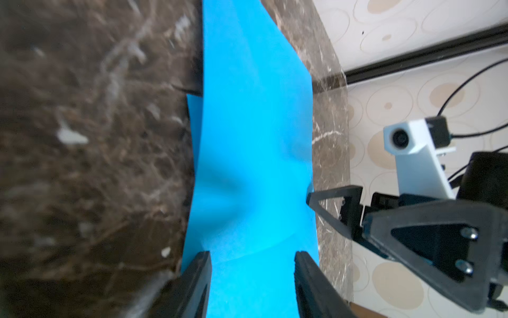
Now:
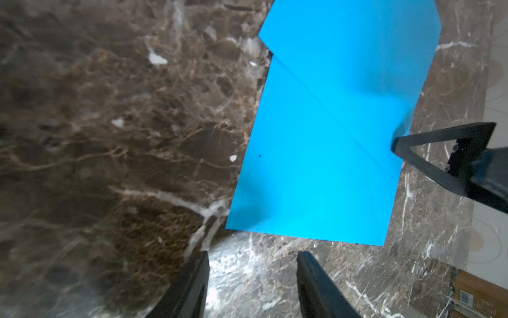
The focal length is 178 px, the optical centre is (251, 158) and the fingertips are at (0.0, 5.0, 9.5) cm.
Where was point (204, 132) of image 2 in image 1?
[129, 227]
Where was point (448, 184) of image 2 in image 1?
[342, 230]
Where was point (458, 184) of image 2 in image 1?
[347, 230]
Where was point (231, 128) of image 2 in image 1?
[167, 216]
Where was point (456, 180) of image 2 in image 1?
[346, 227]
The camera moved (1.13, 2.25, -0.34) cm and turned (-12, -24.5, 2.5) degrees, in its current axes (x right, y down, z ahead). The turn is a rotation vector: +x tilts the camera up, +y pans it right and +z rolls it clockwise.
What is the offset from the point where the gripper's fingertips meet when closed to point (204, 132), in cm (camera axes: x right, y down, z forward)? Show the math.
Match in image 1: (129, 227)
Lens distortion: small, but non-square pixels can throw off triangulation
Depth by eye ≈ 9.3 cm
Right of the camera = (x − centre x) × depth ÷ focal length = (204 − 251) × 9.3 ÷ 178 = -2.5 cm
Down from the camera = (y − centre y) × depth ÷ focal length = (132 − 158) × 9.3 ÷ 178 = -1.4 cm
Offset = (right, down, depth) − fingertips = (-2.5, -1.4, 9.3) − (0.0, 5.0, 9.5) = (-2.5, -6.4, -0.2) cm
Between the fingers? no
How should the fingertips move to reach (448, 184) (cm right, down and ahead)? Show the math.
Match in image 1: (342, 230)
Lens distortion: small, but non-square pixels can throw off triangulation
Depth by eye ≈ 16.1 cm
Right of the camera ≈ 17.9 cm
Down from the camera ≈ 2.2 cm
Offset = (right, down, depth) − fingertips = (17.9, 2.2, 16.1) − (0.0, 5.0, 9.5) = (17.9, -2.8, 6.6) cm
Between the fingers? no
